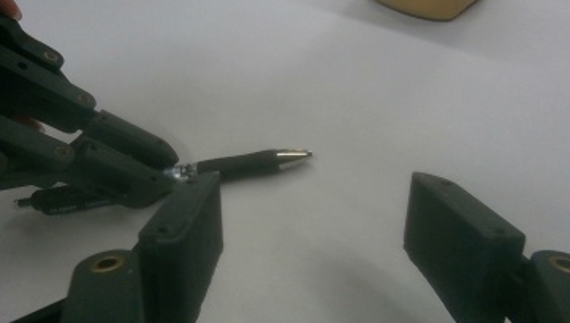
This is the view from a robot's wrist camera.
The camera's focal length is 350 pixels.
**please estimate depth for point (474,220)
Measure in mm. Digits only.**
72

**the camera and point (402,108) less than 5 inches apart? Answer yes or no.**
No

